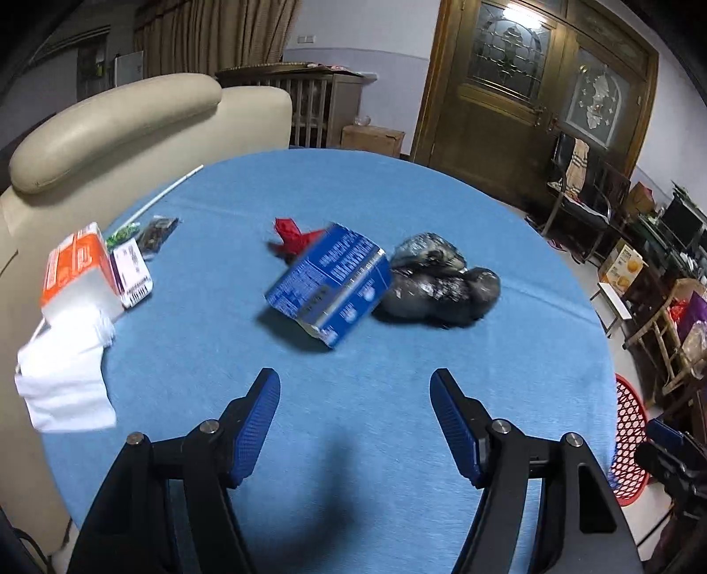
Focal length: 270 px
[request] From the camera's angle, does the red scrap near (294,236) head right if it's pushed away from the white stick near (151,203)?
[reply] yes
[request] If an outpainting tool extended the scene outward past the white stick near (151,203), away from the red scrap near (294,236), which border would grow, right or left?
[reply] left
